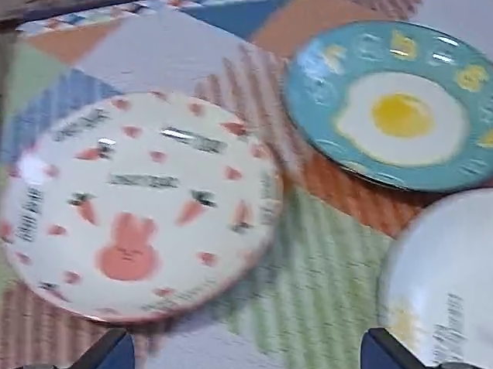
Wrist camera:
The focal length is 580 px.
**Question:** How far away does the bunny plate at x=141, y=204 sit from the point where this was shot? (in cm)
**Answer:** From the viewpoint of this photo, the bunny plate at x=141, y=204 is 42.1 cm away.

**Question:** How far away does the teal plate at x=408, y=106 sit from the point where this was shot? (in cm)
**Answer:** From the viewpoint of this photo, the teal plate at x=408, y=106 is 47.4 cm away.

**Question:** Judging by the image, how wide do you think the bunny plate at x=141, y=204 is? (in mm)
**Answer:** The bunny plate at x=141, y=204 has a width of 197 mm.

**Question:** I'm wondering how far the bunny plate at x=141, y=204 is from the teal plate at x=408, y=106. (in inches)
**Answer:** The actual distance between the teal plate at x=408, y=106 and the bunny plate at x=141, y=204 is close to 9.3 in.

